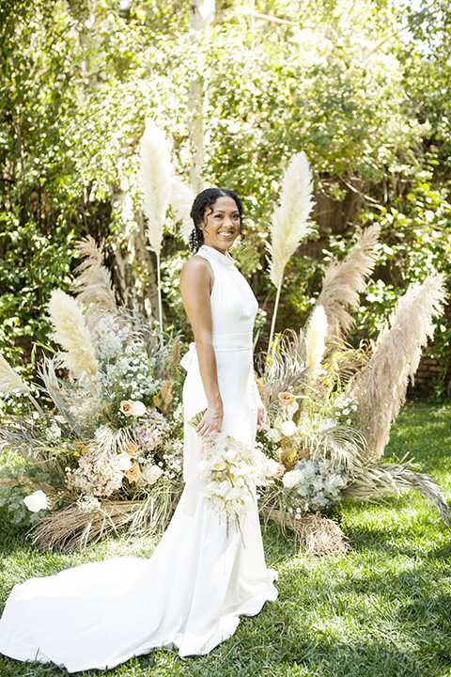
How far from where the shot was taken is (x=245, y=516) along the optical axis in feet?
8.23

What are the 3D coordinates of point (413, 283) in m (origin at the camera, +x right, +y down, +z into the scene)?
(1.99, -0.58, 6.41)

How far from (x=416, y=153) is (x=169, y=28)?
346cm

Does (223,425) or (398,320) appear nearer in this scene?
(223,425)

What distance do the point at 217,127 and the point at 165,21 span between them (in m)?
2.81

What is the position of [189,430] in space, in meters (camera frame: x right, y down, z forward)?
(-0.15, 0.38, 2.49)

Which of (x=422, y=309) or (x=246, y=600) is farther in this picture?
(x=422, y=309)

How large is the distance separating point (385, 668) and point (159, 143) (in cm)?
301

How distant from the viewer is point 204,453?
7.74 feet

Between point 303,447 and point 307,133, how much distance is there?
3561 mm

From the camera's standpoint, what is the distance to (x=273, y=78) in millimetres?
5816

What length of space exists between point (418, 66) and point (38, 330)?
16.7 feet

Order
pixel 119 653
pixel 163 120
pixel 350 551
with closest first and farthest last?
1. pixel 119 653
2. pixel 350 551
3. pixel 163 120

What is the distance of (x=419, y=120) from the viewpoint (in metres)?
7.47

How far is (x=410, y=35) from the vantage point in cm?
710

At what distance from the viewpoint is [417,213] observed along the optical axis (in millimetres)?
6895

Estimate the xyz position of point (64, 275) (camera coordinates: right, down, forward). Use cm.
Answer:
(-173, -67, 651)

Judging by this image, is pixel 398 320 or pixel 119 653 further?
pixel 398 320

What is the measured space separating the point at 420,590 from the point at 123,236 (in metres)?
4.42

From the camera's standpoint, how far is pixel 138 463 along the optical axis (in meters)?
3.40

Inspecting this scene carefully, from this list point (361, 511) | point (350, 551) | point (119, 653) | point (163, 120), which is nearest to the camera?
point (119, 653)

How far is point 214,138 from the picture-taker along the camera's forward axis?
578 centimetres

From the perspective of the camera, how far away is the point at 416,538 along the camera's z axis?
128 inches
